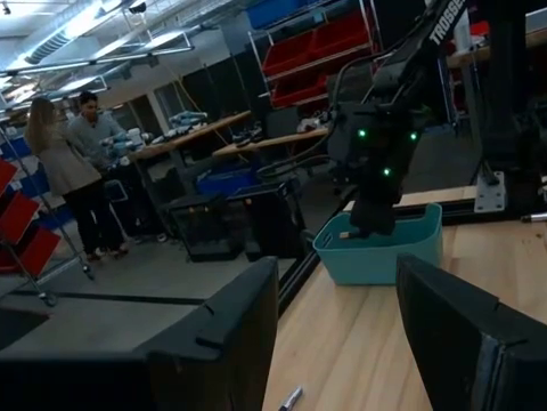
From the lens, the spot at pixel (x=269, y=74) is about 3.72m away.
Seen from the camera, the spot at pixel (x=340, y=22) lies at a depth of 3.34m.
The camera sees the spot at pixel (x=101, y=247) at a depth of 3.90m.
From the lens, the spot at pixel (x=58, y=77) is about 5.13m away.
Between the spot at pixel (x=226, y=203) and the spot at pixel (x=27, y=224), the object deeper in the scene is the spot at pixel (x=27, y=224).
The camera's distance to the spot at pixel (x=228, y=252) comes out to 2.98m.
